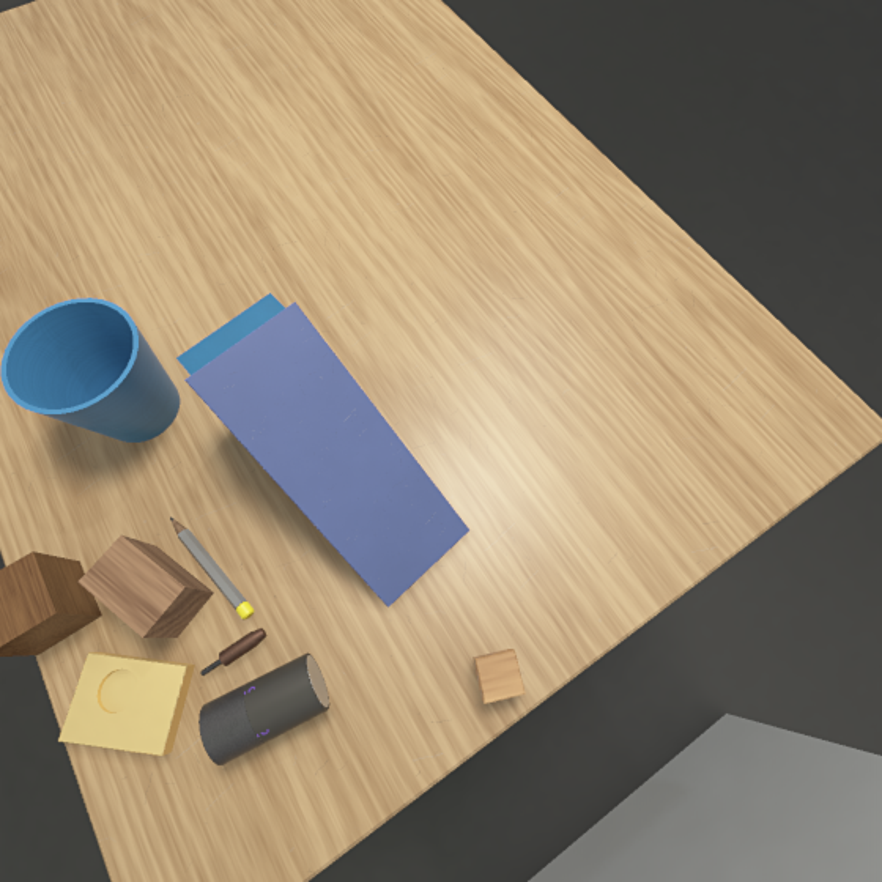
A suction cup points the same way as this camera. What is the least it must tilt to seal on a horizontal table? 21 deg
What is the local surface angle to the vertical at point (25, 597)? 90 deg
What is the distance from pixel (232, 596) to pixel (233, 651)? 3.2 cm
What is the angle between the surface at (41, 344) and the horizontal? 81 deg
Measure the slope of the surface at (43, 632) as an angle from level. 89 deg
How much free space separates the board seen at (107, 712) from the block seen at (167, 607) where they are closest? 1.3 cm
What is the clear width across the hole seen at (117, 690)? 2.3 cm
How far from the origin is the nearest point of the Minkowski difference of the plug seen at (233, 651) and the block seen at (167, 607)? 2.7 cm
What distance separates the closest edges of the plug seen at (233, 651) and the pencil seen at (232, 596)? 0.8 cm
